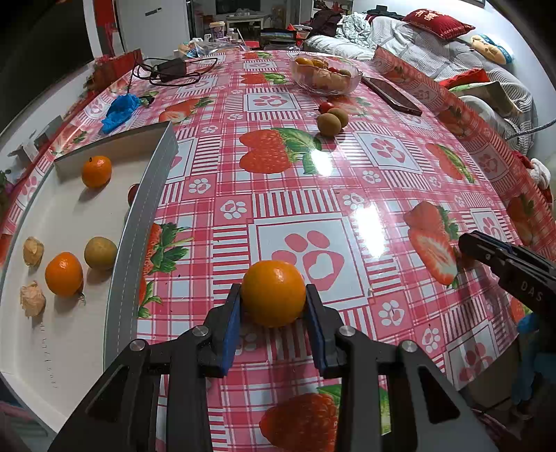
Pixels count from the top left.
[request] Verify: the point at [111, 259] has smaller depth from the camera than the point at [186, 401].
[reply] No
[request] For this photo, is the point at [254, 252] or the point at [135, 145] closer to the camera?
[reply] The point at [254, 252]
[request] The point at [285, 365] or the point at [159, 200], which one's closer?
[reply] The point at [285, 365]
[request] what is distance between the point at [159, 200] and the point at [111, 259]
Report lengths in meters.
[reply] 0.066 m
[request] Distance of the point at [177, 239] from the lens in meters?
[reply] 0.143 m
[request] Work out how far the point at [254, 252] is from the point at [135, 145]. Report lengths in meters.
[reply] 0.180 m
